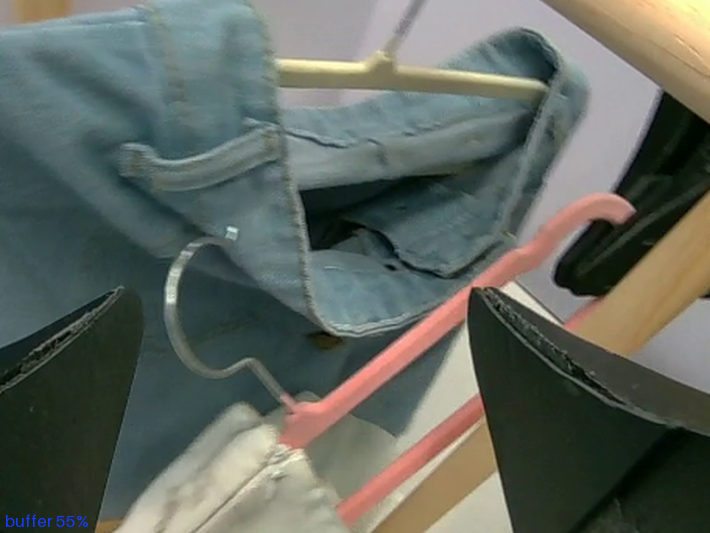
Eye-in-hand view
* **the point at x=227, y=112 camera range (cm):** 19.3
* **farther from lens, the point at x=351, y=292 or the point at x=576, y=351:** point at x=351, y=292
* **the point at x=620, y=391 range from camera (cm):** 8.6
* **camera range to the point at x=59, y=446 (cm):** 10.4
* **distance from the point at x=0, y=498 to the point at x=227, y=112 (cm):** 13.5
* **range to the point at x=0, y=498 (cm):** 8.6
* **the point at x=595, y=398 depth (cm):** 8.4
